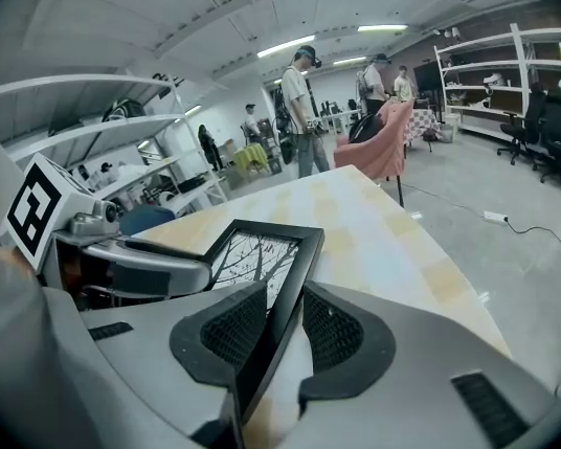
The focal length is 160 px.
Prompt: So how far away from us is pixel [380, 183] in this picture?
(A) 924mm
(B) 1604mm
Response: (B)

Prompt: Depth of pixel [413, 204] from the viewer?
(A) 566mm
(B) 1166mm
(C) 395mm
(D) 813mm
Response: (B)

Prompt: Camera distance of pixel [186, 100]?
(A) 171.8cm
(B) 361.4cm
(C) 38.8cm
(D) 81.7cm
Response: (B)

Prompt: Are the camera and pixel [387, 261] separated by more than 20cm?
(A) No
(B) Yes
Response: (A)

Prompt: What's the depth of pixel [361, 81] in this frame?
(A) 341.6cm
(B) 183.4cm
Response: (B)

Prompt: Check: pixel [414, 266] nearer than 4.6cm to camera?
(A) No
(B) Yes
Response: (A)

